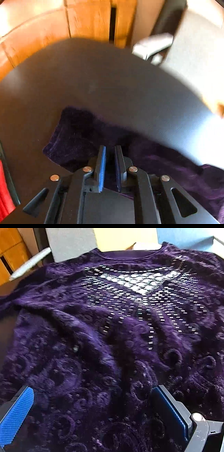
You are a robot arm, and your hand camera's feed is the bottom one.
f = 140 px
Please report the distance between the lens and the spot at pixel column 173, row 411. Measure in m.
Its depth is about 0.083 m.
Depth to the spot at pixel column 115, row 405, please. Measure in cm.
12.6 cm.
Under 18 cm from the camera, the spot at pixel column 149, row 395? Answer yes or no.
yes
